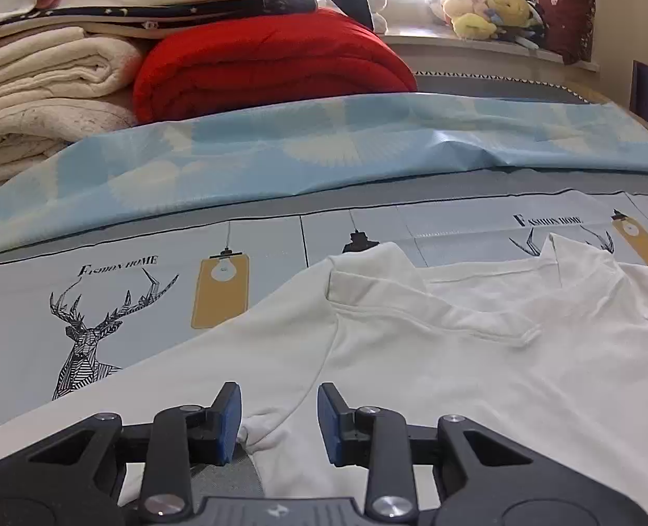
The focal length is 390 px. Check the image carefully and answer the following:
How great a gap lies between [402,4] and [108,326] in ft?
5.969

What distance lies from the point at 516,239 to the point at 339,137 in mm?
365

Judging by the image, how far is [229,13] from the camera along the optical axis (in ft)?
2.271

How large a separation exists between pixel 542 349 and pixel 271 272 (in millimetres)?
315

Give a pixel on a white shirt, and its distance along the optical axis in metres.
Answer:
(474, 382), 0.317 metres

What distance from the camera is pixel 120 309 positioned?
41.2 cm

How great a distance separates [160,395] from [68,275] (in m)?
0.289

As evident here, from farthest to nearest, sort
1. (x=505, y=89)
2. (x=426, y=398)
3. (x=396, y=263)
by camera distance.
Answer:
(x=505, y=89), (x=396, y=263), (x=426, y=398)

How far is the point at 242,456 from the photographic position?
0.894ft

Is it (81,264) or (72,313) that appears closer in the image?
(72,313)

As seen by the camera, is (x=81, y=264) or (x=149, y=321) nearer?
(x=149, y=321)

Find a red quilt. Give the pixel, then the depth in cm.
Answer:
(270, 64), 67.0 cm

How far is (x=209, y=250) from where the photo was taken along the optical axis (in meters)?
0.490

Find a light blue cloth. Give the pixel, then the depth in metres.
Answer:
(292, 158), 0.642 metres

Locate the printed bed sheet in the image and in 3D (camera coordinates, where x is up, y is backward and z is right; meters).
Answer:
(31, 314), at (-0.062, -0.409, -0.391)

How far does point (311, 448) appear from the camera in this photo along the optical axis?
0.277m

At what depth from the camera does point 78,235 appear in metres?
0.553

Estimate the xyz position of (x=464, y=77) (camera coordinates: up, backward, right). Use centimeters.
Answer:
(64.8, -117.9, 50.1)

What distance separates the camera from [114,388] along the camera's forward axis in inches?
12.63

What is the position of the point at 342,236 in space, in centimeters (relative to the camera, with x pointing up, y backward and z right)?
(3.5, -50.3, 2.4)

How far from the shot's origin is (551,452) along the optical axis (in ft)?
0.824
